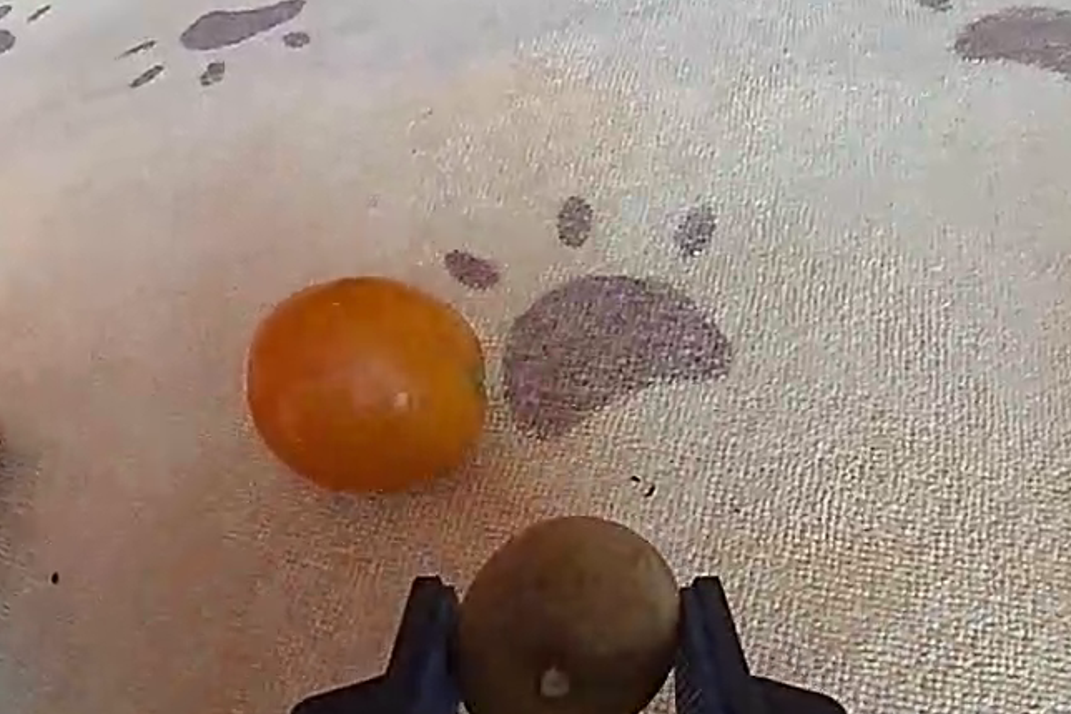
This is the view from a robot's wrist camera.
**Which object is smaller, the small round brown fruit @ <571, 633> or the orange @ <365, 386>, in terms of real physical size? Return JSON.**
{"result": "small round brown fruit"}

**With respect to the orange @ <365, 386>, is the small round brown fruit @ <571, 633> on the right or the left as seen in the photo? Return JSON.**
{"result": "right"}

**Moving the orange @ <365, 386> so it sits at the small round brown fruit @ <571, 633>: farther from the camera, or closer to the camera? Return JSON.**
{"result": "closer"}

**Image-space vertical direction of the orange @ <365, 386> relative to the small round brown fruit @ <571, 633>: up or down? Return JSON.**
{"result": "up"}

